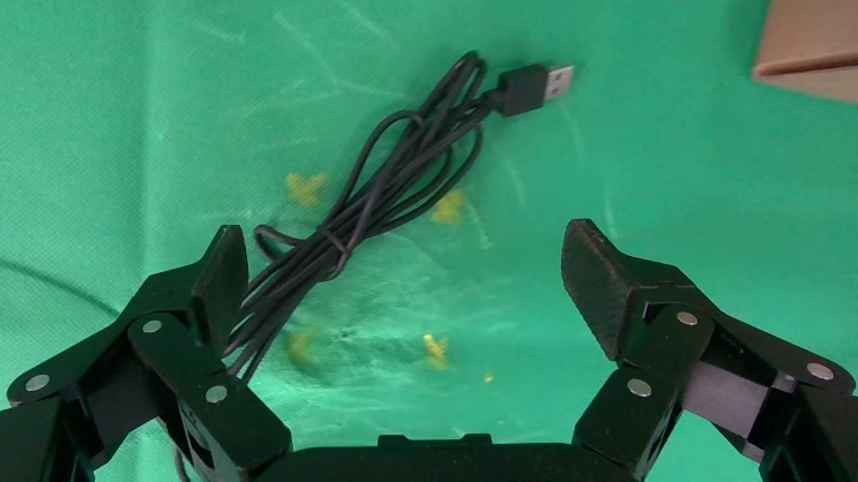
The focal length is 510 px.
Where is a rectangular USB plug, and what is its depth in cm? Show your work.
Position in the image: (536, 84)
Edges: (529, 66), (541, 107)
Size in pixels = sqrt((541 - 529)^2 + (107 - 66)^2) = 43 px
True size ≈ 1.6 cm
Depth = focal length * true size / size in pixels = 510 * 1.6 / 43 = 19.0 cm
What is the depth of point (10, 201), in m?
0.169
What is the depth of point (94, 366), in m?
0.092
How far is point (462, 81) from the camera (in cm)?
18.2
